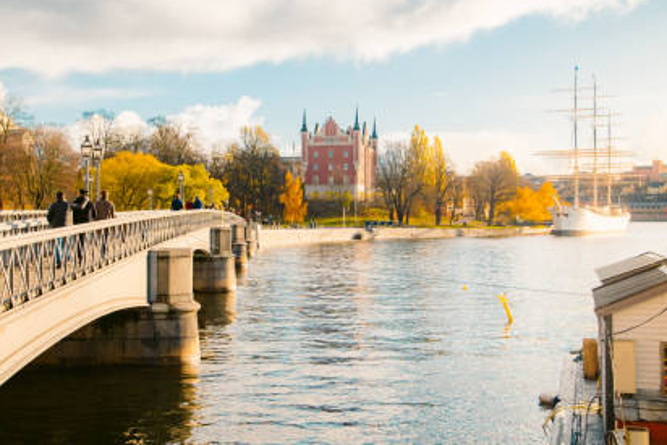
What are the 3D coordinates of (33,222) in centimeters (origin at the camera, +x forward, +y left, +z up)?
(2152, 780, -1)

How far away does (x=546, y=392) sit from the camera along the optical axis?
70.8ft

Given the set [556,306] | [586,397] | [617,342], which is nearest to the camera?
[617,342]

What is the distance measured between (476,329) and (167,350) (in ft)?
48.5

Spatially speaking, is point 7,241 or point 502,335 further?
point 502,335

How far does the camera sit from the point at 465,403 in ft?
70.1

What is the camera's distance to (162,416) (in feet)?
62.5

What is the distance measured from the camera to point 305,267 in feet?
215

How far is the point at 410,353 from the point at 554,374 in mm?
4911

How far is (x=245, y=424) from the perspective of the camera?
1870 cm

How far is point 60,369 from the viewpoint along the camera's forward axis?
22924 mm

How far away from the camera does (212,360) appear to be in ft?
85.9

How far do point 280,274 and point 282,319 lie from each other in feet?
76.3

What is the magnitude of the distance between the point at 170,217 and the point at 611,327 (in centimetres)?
2041

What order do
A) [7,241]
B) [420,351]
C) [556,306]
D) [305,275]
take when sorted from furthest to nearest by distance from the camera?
[305,275]
[556,306]
[420,351]
[7,241]

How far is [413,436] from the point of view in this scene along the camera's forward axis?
18308mm

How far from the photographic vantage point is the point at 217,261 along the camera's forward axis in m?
46.6

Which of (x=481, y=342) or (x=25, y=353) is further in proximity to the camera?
(x=481, y=342)

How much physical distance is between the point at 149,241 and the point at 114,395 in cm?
611

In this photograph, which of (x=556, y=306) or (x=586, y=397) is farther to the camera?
(x=556, y=306)

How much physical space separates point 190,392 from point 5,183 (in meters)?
42.8

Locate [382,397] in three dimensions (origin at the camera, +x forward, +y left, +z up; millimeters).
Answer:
(21783, -1241, -4447)

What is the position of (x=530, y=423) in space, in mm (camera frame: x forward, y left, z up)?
(19518, -4405, -4514)
